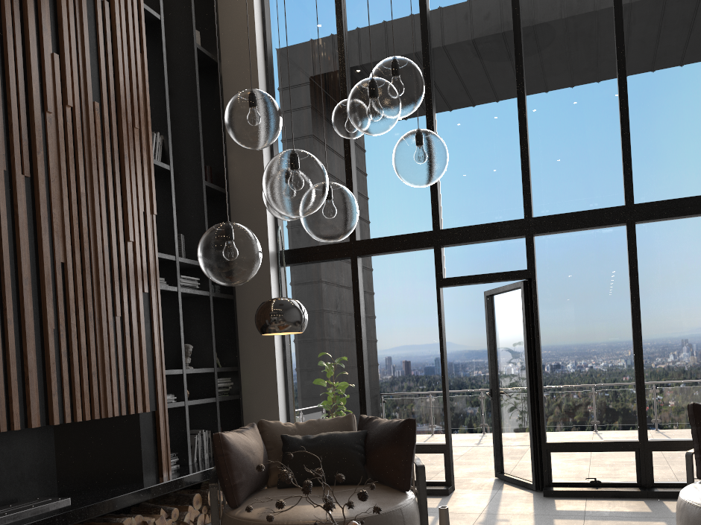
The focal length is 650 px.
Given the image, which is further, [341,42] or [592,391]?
[341,42]

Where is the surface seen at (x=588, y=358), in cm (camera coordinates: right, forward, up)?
(215, 579, -86)

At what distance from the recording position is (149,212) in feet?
18.0

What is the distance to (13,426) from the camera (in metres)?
3.90

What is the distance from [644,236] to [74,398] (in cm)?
480

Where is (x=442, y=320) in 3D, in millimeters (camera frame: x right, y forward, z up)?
(884, 6245, -556)

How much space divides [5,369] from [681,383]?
5.20 meters

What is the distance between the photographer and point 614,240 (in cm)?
586

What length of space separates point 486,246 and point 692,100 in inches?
81.8

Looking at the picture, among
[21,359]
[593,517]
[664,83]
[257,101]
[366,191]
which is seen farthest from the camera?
[366,191]

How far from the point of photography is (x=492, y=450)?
8.51 meters

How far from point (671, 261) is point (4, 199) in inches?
202

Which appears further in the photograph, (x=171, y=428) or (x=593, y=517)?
(x=171, y=428)

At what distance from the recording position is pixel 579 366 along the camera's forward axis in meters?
5.81

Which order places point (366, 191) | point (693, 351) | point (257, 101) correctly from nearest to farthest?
1. point (257, 101)
2. point (693, 351)
3. point (366, 191)

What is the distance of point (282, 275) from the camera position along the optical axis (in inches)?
272

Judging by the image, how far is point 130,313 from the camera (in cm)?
508

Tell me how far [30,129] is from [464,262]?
3.76 m

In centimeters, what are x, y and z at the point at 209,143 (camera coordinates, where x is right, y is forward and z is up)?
(-148, 715, 122)

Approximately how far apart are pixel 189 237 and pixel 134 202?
1.30m

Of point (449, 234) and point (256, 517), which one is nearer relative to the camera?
point (256, 517)

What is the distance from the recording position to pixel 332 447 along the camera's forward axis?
4.60 meters

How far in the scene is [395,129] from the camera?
6745mm
